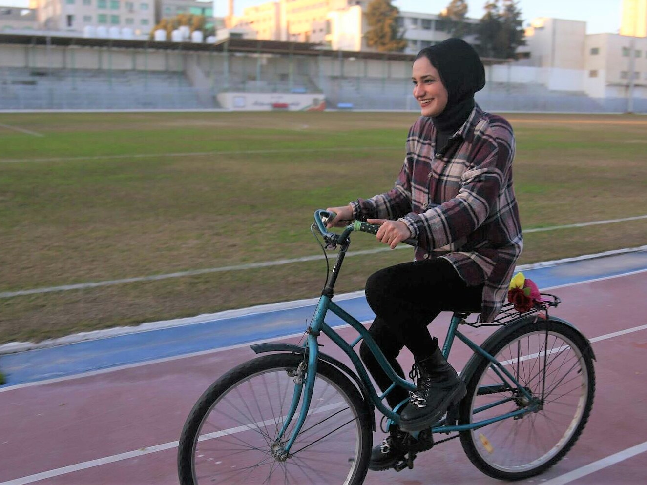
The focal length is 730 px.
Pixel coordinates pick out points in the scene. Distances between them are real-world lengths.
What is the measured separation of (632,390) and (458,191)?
2.27 metres

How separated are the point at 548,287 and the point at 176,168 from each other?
11316mm

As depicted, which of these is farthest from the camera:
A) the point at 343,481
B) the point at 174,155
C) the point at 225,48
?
the point at 225,48

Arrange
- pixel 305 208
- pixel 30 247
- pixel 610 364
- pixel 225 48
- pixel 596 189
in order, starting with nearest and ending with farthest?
pixel 610 364
pixel 30 247
pixel 305 208
pixel 596 189
pixel 225 48

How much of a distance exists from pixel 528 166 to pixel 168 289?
512 inches

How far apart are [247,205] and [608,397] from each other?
26.5ft

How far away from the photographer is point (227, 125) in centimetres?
3591

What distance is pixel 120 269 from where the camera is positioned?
7564mm

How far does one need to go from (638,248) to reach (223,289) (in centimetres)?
487

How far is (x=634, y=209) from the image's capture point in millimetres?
11564

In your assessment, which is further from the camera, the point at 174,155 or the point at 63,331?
the point at 174,155

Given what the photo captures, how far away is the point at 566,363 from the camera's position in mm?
3520

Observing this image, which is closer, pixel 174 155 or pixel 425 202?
pixel 425 202

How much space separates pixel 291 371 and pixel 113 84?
2592 inches

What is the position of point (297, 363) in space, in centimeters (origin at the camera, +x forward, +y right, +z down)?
(286, -10, 47)

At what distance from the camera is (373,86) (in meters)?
79.5

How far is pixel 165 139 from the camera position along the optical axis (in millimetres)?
24895

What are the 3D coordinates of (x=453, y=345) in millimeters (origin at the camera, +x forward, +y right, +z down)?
(3384, 603, 479)

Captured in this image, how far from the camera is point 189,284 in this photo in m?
7.00

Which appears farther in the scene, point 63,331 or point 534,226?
point 534,226

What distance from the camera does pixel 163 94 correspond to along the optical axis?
210 ft

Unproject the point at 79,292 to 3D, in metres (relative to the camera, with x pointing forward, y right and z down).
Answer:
(6.71, -2.19, 0.45)

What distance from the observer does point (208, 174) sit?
15.5 metres
